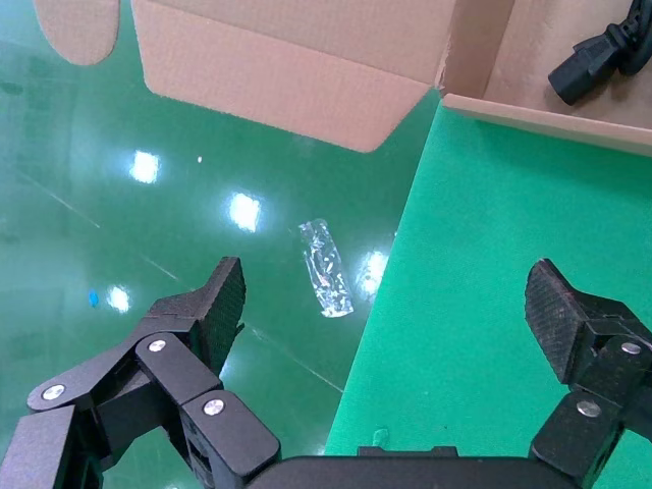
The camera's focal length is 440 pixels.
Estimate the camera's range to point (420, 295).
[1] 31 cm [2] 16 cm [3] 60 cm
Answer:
1
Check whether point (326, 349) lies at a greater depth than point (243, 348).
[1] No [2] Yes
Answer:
1
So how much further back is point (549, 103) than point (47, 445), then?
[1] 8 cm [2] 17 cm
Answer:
2
